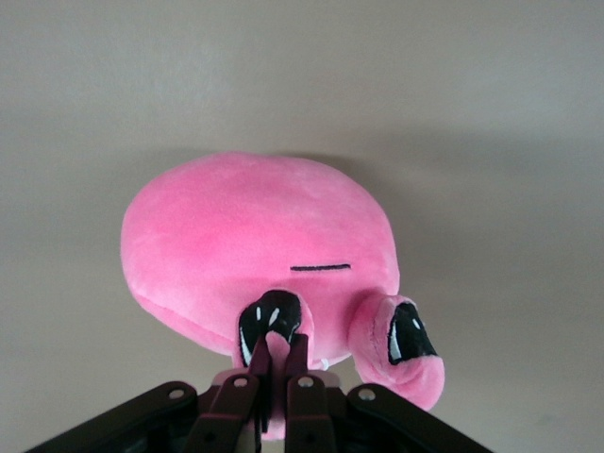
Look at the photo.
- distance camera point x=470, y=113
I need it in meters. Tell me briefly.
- The estimated depth of point x=470, y=113 from the camera is 0.336 m.
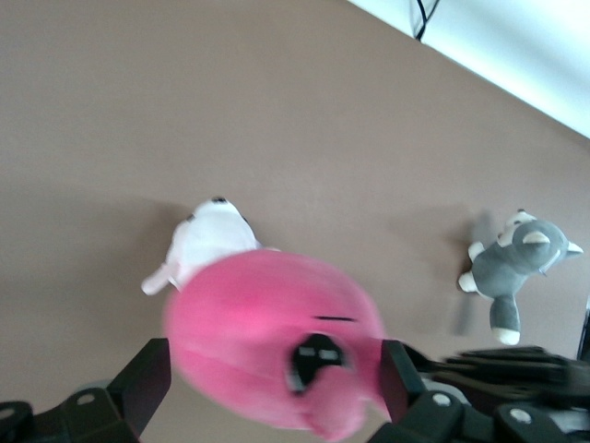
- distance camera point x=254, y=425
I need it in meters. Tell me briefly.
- The estimated depth of point x=254, y=425 from the camera is 0.590 m.
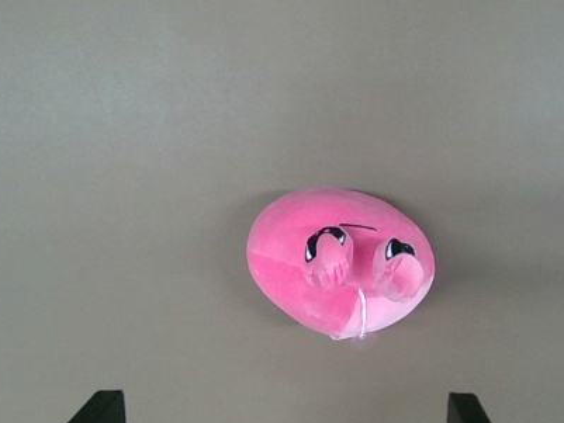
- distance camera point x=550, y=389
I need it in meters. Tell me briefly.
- The estimated depth of point x=550, y=389 from the camera is 0.639 m.
